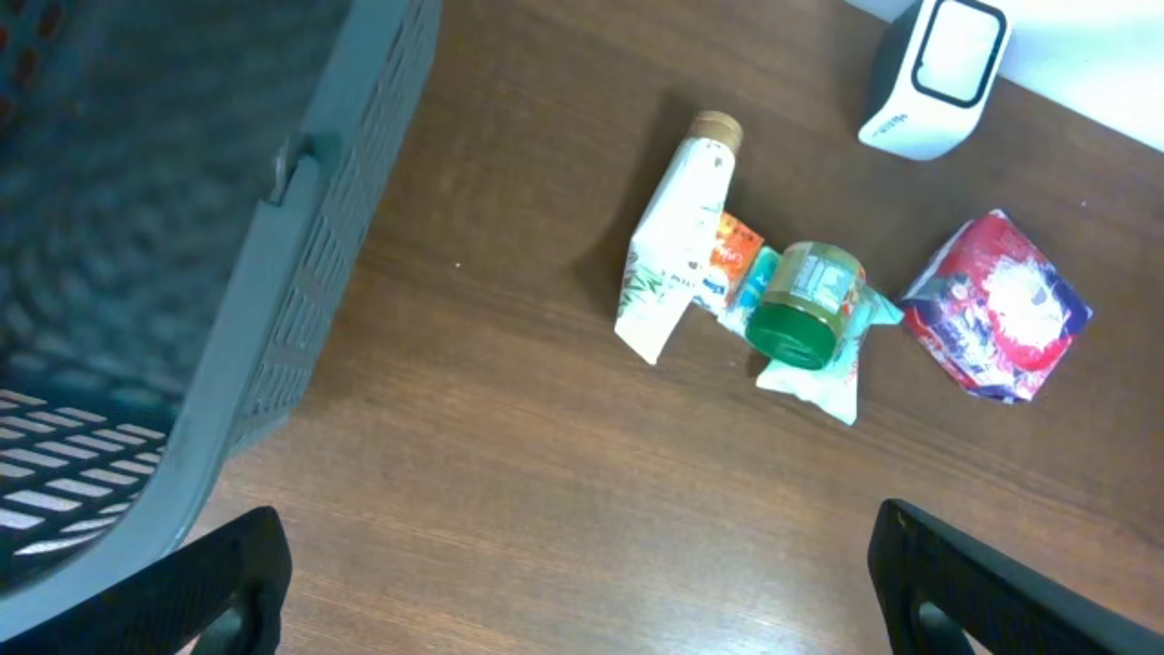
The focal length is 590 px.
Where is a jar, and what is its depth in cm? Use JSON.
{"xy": [797, 326], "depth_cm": 43.5}
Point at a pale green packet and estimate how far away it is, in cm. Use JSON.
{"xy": [822, 388], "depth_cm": 48.2}
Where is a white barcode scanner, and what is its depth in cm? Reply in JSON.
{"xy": [943, 42], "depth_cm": 50.6}
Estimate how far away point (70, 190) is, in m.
0.394
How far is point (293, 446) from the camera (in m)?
0.429
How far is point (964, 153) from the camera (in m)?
0.593
